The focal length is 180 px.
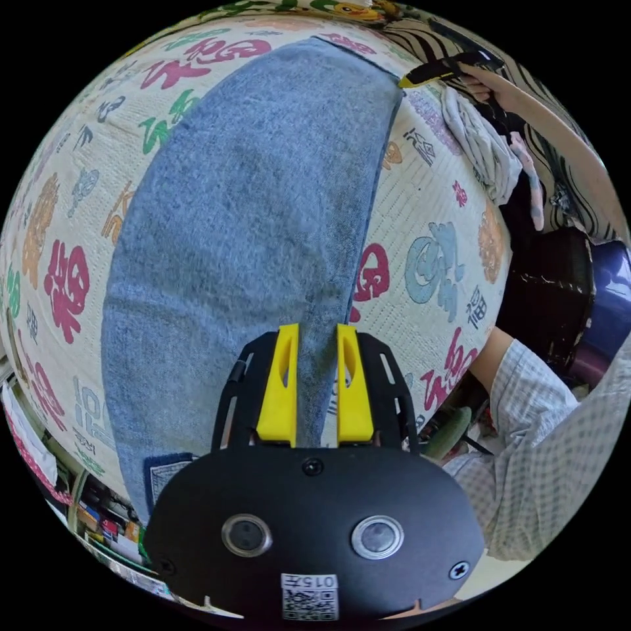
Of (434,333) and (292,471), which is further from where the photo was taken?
(434,333)

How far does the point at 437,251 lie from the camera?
0.25 metres

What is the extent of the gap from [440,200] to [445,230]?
53 mm

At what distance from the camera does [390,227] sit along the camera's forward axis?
0.20 metres

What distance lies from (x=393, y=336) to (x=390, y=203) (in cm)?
18.0

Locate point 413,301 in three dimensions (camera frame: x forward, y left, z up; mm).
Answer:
(247, -138, 29)

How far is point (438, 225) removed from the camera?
238 millimetres

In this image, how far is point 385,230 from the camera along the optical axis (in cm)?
20.3

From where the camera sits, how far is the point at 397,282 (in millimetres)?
228

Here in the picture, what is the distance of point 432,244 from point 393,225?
0.09m

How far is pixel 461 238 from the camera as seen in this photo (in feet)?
0.87

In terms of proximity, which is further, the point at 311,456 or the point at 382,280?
the point at 382,280

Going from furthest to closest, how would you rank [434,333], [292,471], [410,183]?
[434,333]
[410,183]
[292,471]

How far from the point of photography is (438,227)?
0.24 m

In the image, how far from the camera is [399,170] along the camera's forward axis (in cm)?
19.0

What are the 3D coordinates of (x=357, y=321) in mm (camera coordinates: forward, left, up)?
(216, -46, 0)

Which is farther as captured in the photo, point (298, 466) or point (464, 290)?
point (464, 290)

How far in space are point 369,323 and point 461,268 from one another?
0.777 feet

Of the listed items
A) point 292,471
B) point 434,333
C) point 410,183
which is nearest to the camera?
point 292,471

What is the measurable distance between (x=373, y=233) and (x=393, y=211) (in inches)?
1.88

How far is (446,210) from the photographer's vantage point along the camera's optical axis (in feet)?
0.78

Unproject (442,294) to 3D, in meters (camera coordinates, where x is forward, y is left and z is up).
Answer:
(0.271, -0.211, 0.046)

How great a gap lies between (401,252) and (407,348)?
0.457 feet
